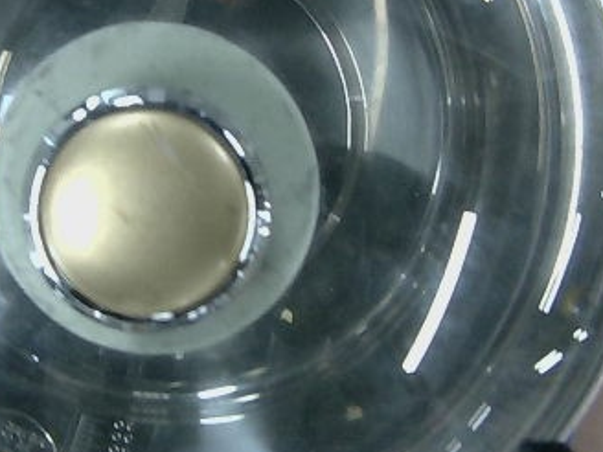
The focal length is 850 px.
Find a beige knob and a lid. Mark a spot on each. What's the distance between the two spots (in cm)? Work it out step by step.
Beige knob: pixel (142, 197), depth ≈ 14.9 cm
Lid: pixel (162, 129), depth ≈ 14.9 cm
Offset across the image ≈ 1.2 cm
Depth offset = 14.9 - 14.9 = 0.0 cm
Total distance = √(offset across the image² + depth offset²) = √(1.2² + 0.0²) = 1.2 cm
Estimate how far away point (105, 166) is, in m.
0.149
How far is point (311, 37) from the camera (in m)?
0.294
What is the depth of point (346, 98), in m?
0.292
